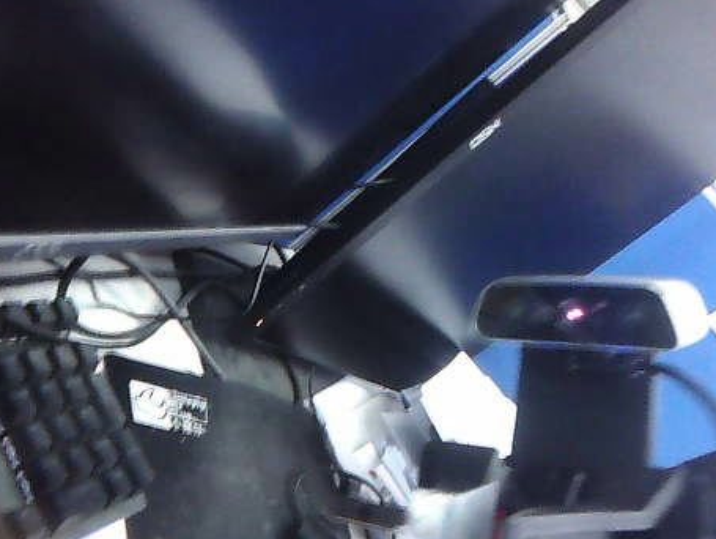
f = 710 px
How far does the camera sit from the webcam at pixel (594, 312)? 24.7 cm
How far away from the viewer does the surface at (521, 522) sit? 16.9 cm
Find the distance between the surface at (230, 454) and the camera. 54.2 cm
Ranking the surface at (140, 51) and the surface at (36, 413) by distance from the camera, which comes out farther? The surface at (36, 413)
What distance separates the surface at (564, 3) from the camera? 52.7 cm
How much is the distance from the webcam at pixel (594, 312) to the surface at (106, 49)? 18.5 cm
